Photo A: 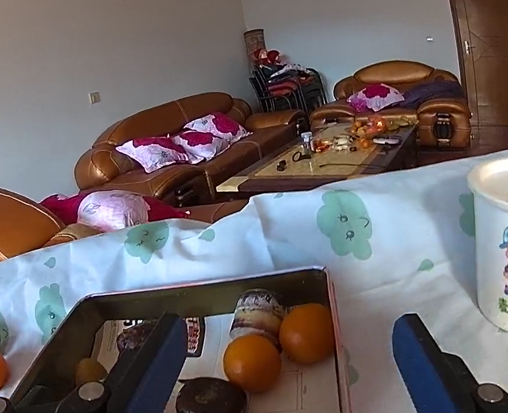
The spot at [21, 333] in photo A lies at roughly 0.3 m from the camera.
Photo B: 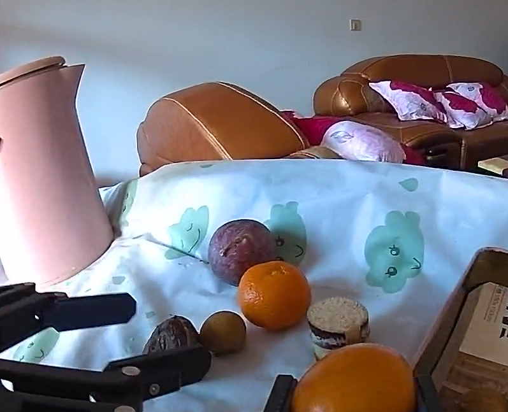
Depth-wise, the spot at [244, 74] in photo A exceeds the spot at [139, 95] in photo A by 1.3 m.
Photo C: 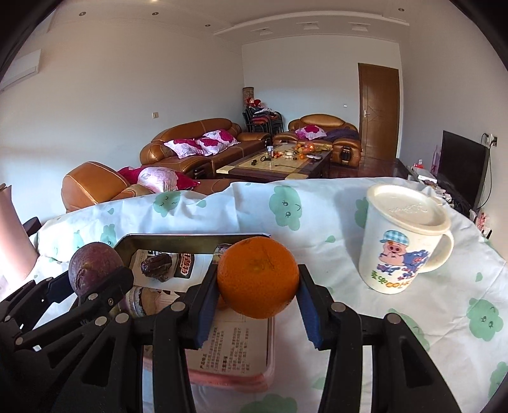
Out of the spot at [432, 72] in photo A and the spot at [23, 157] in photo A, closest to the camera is the spot at [23, 157] in photo A.
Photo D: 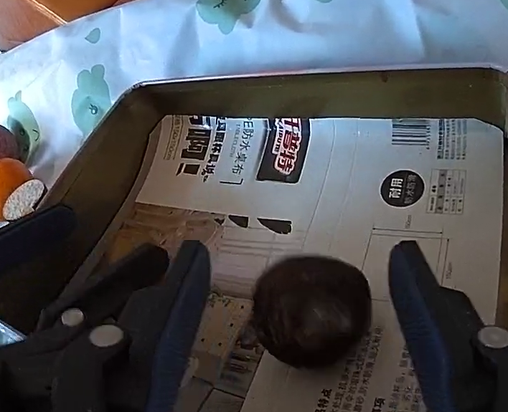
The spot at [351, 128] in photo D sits 0.2 m from the camera.
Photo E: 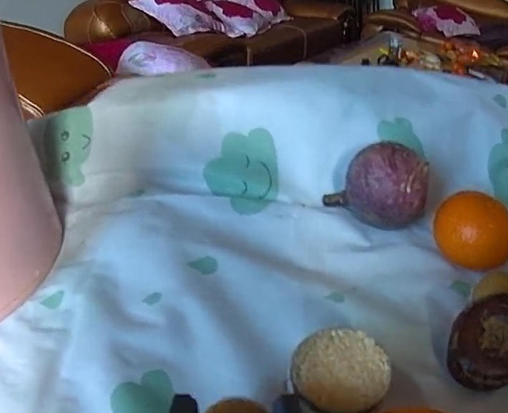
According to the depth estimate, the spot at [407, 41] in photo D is 0.2 m from the camera.
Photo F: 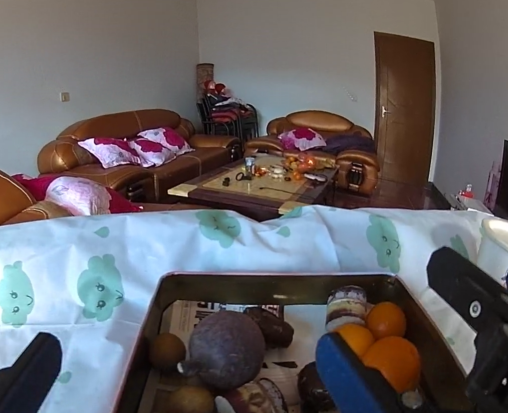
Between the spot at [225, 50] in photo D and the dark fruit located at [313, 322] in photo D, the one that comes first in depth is the dark fruit located at [313, 322] in photo D.
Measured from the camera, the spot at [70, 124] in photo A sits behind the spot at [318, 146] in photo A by 0.5 m.
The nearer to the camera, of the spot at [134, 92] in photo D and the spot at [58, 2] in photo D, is the spot at [134, 92] in photo D.
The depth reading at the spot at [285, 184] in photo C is 0.3 m.
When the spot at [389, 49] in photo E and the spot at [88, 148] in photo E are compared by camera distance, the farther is the spot at [389, 49] in photo E.
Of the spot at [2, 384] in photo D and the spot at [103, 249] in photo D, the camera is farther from the spot at [103, 249] in photo D.
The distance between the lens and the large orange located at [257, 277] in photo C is 0.1 m.
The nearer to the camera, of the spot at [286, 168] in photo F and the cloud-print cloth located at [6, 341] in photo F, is the cloud-print cloth located at [6, 341] in photo F.
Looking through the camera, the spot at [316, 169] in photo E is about 0.3 m away.
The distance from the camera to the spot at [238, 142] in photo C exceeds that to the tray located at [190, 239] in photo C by 2.9 m.
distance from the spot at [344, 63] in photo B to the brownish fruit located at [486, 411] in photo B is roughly 2.9 m
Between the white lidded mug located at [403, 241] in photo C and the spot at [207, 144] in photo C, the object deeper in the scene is the spot at [207, 144] in photo C.
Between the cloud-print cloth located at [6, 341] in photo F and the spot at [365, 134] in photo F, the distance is 4.0 m.
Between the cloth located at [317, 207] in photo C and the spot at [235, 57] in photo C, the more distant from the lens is the spot at [235, 57] in photo C.
